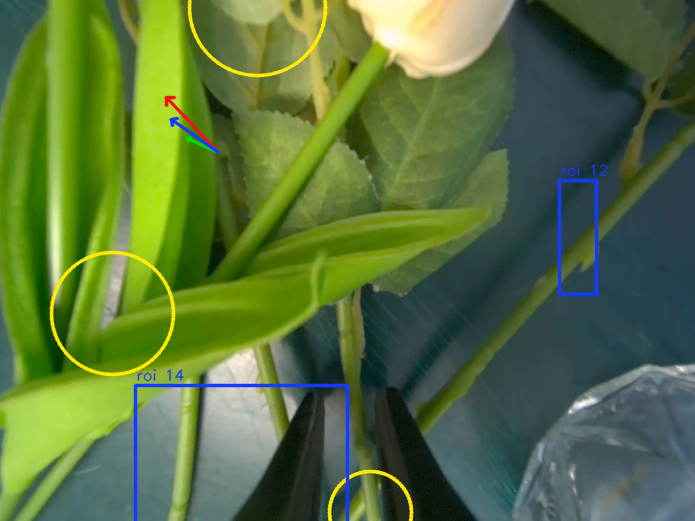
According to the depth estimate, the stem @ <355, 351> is 3.6in from the camera.
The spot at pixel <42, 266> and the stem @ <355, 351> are 3.1in apart.
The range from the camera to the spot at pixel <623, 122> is 3.4in.
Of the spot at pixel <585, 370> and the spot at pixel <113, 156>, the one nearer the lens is the spot at pixel <113, 156>.
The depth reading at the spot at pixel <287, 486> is 2.5in.
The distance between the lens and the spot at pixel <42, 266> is 2.4in.
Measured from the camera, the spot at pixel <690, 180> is 3.6in away.
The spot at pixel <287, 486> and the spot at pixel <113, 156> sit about 3.1in from each other.
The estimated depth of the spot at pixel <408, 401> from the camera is 4.1in.
